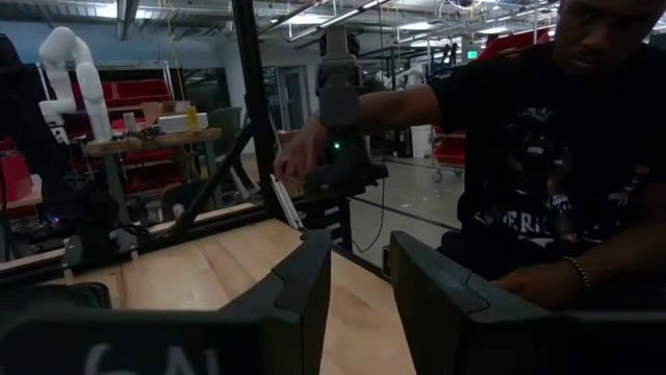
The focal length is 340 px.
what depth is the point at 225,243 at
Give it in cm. About 69 centimeters from the camera.
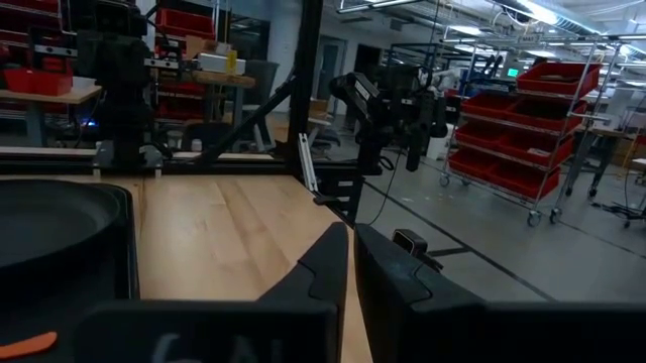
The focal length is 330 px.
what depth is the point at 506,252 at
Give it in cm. About 252 centimeters from the camera.
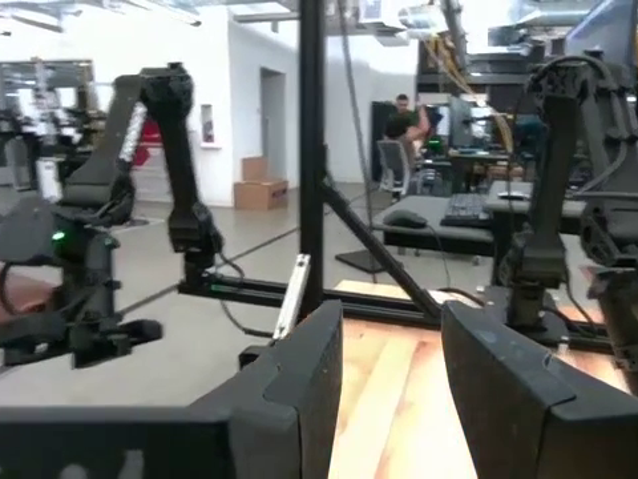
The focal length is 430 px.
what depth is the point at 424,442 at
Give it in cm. About 45 centimeters from the camera.
